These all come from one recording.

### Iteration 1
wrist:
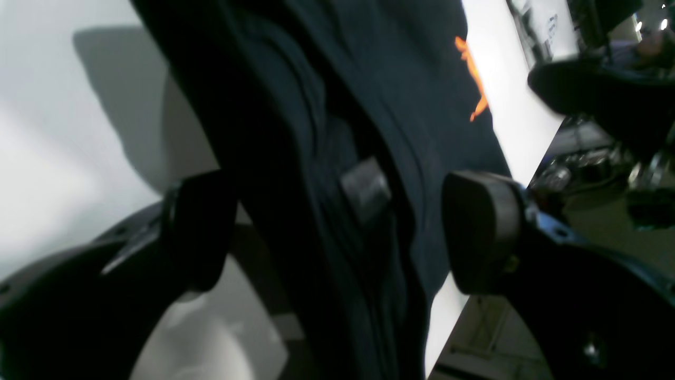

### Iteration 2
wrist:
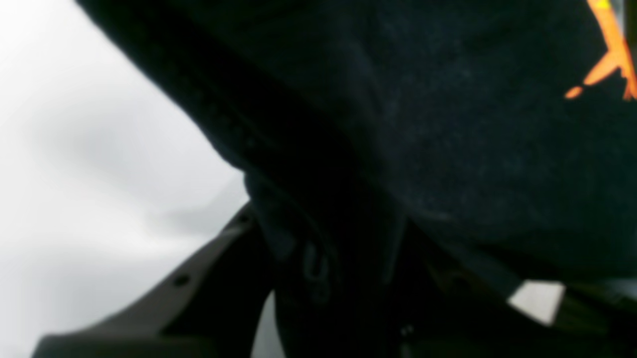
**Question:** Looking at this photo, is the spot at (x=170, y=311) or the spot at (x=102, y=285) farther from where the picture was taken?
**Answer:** The spot at (x=102, y=285)

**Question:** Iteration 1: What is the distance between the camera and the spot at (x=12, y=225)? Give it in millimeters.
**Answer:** About 84 millimeters

